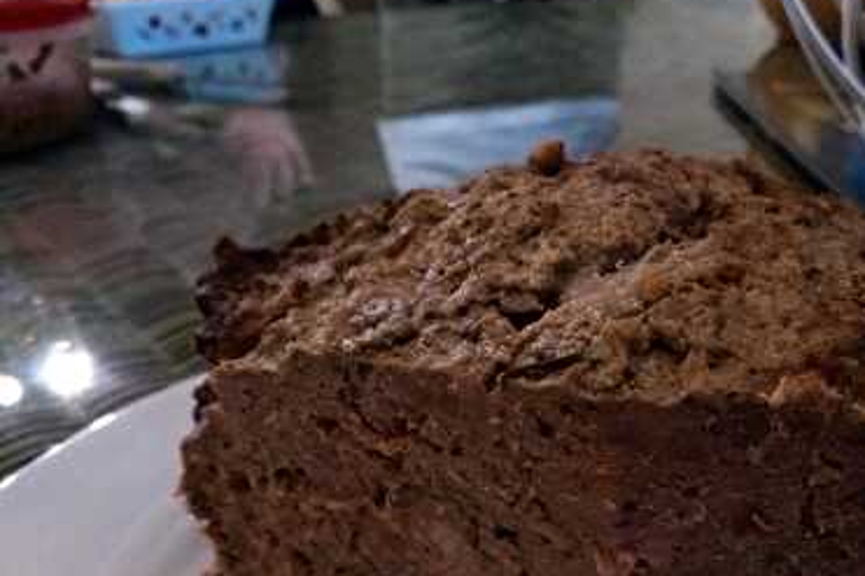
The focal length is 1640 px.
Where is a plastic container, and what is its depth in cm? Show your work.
Location: (185, 22)
Opposite edges: (96, 31), (271, 12)
Apparent size = √((271 − 96)² + (31 − 12)²) = 176 px
Actual size ≈ 14.0 cm
Distance = focal length × actual size / apparent size = 1640 × 14.0 / 176 = 130.5 cm
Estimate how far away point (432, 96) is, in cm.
130.6
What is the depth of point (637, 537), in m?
0.701
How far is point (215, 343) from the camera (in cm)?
76.5
